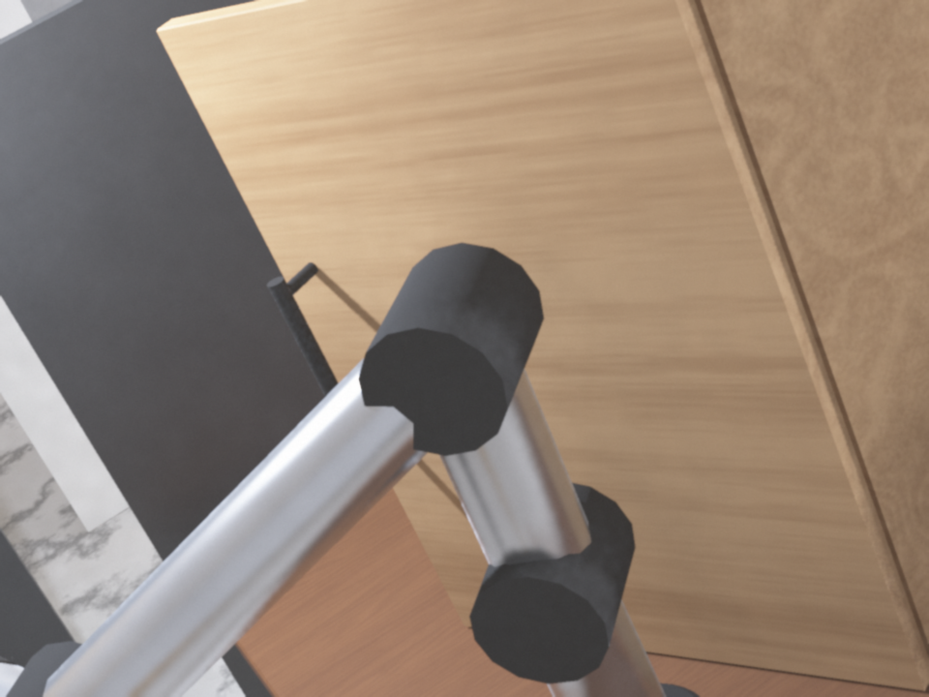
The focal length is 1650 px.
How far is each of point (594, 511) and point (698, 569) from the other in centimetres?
11.7

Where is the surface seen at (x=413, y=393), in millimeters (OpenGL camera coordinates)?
(-24, -21, -773)

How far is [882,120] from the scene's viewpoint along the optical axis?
0.795 meters

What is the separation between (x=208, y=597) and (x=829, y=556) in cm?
33.1

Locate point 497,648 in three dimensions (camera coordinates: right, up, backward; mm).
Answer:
(17, -155, -851)

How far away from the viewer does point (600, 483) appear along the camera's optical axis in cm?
95.5

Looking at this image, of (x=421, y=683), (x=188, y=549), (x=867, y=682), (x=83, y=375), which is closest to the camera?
(x=188, y=549)

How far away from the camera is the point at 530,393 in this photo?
80.8 cm

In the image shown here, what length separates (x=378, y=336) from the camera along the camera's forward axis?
30.32 inches

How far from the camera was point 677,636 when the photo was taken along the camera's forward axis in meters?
1.002

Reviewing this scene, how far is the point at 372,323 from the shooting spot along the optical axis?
0.983 metres

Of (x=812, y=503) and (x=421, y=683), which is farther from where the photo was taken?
(x=421, y=683)

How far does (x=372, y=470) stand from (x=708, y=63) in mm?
248

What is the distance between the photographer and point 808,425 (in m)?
0.835

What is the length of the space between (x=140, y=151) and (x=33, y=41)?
115mm

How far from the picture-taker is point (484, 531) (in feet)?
2.724

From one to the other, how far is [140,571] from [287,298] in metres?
1.824

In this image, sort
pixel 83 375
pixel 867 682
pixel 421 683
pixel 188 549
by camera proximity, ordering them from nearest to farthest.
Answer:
1. pixel 188 549
2. pixel 867 682
3. pixel 421 683
4. pixel 83 375

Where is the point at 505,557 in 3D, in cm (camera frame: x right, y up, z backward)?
(2.1, -10.5, -83.2)

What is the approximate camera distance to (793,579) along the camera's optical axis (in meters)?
0.912

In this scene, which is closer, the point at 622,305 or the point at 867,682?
the point at 622,305

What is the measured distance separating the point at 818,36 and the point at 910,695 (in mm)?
377

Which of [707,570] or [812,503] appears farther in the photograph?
[707,570]
